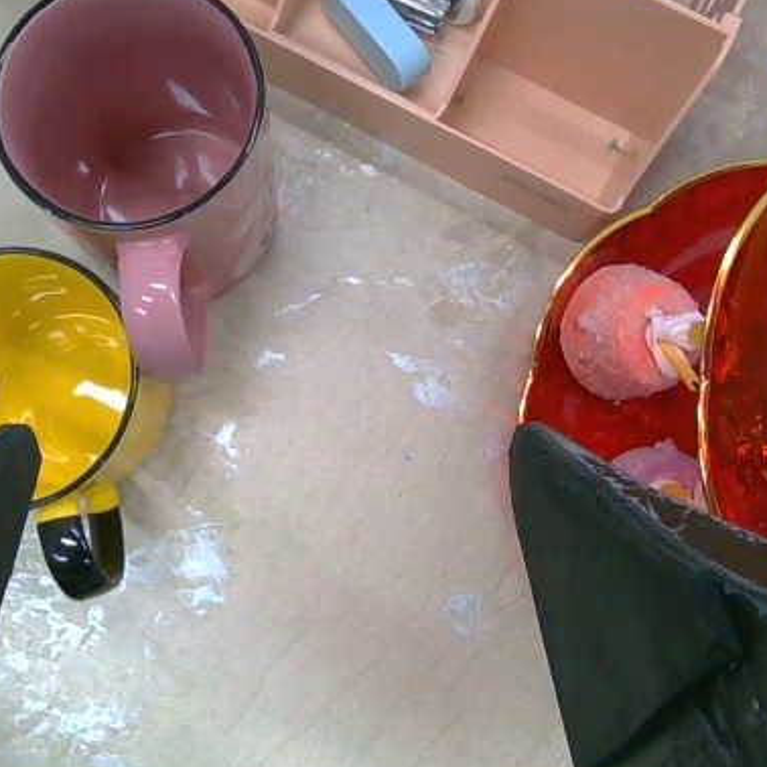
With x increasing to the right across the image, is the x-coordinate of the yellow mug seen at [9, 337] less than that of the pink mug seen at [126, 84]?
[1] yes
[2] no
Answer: 1
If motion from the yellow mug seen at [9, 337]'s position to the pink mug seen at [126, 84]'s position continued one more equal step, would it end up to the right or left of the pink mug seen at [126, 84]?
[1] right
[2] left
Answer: 1
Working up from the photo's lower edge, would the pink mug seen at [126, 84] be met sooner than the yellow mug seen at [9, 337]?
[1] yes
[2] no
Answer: 2
